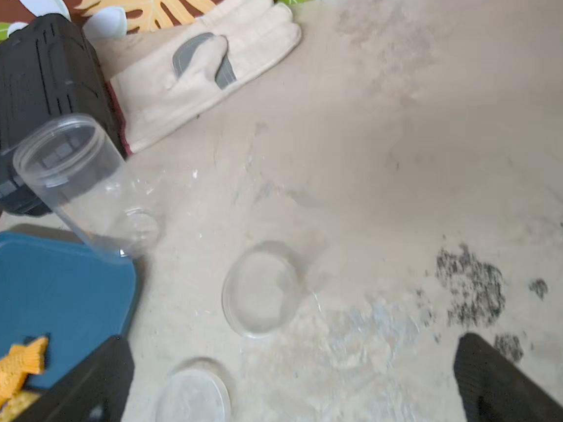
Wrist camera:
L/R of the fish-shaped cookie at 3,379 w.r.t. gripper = Left.
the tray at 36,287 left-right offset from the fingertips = 26.8 cm left.
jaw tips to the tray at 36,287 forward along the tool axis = 18.9 cm.
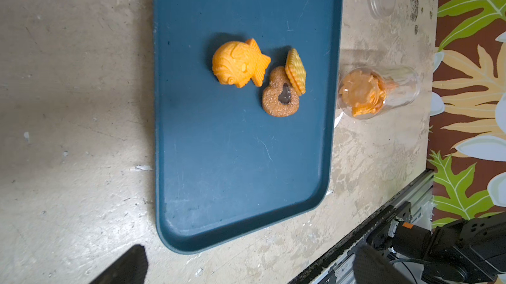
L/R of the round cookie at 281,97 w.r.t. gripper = Right.
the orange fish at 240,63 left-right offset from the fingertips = 0.8 cm left.
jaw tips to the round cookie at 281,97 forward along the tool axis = 15.1 cm.
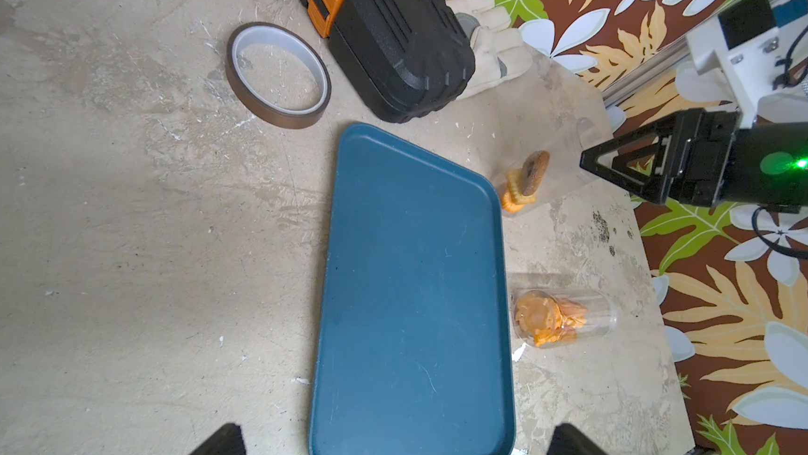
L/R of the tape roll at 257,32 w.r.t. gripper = Left.
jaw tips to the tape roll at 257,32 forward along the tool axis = 28.3 cm.
